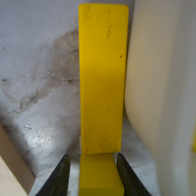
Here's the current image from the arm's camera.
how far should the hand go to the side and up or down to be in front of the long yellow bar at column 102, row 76 0.005 m right, then 0.068 m up.
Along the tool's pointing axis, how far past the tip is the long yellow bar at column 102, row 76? ~0.005 m.
